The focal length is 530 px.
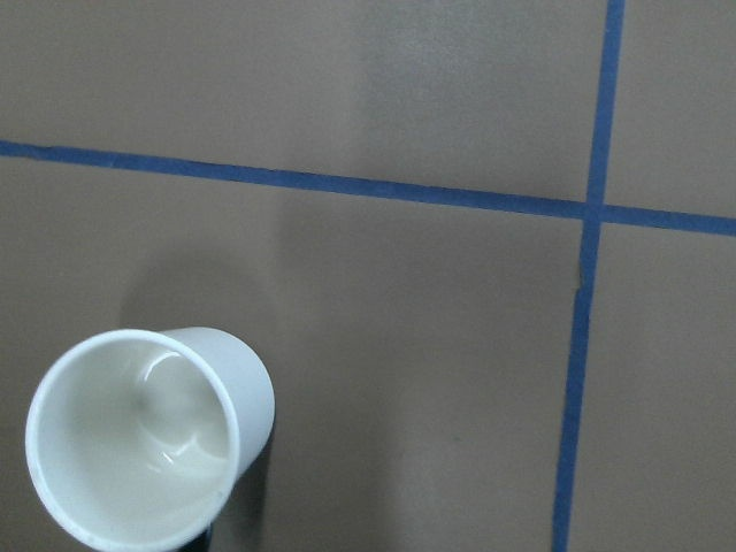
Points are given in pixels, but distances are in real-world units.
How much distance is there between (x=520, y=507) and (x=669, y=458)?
3.47 inches

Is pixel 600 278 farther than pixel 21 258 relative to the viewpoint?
No

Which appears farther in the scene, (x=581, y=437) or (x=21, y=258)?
(x=21, y=258)

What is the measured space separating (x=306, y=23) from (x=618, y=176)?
20.3cm

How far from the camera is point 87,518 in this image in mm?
235

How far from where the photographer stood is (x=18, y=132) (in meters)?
0.327

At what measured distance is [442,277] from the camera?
309 mm

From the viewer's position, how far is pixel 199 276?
0.318 m

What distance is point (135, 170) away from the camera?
0.322 m

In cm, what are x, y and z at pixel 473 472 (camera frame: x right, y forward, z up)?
(5.9, 30.5, -11.3)

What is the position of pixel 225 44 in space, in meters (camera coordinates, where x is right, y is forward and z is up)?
(-0.086, 0.320, 0.139)

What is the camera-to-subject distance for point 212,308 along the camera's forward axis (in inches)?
12.47

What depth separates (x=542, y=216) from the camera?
0.306 meters

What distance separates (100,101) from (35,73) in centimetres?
4.6

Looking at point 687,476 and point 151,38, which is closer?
point 687,476

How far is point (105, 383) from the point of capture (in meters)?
0.276

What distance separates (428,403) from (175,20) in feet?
0.903

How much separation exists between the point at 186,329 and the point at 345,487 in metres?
0.128

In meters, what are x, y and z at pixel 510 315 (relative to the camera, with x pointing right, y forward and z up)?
(0.081, 0.306, -0.024)

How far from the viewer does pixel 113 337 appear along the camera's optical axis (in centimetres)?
23.3

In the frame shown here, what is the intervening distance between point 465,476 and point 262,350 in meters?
0.138
